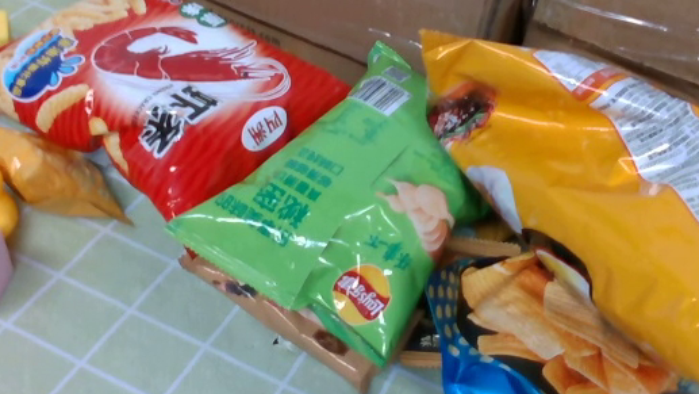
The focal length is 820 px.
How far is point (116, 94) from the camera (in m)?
0.460
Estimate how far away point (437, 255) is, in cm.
42.3
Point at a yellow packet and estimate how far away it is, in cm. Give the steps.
Pixel: (617, 176)
Edge pixels: (552, 272), (696, 104)
Span in the image = sqrt((696 - 552)^2 + (272 - 104)^2) = 221 px
True span ≈ 10.4 cm
Distance from the camera = focal length * true span / span in the image = 820 * 10.4 / 221 = 38.6 cm
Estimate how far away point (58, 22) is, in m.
0.507
